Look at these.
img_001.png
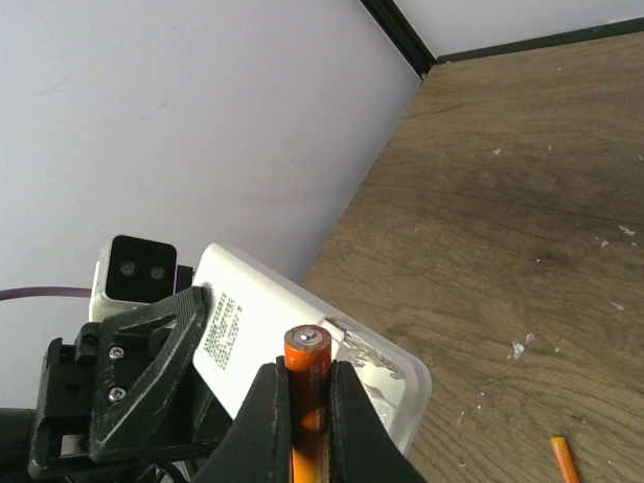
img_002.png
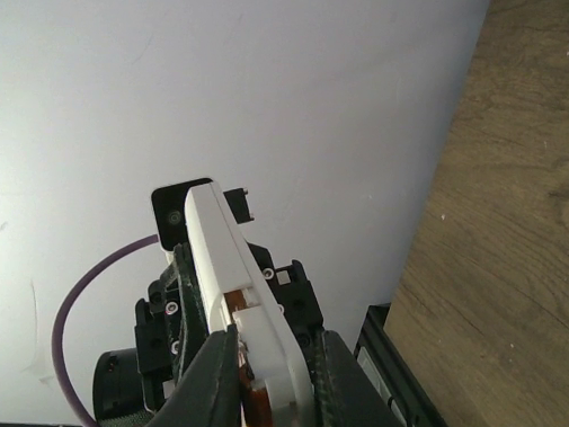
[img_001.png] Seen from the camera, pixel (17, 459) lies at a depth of 0.216 m.
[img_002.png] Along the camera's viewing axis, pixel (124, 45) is 0.541 m out.
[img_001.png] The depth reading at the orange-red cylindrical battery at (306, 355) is 0.083 m.
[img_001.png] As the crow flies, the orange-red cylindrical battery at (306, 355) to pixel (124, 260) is 0.198 m.
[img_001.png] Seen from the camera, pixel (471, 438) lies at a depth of 0.358 m.
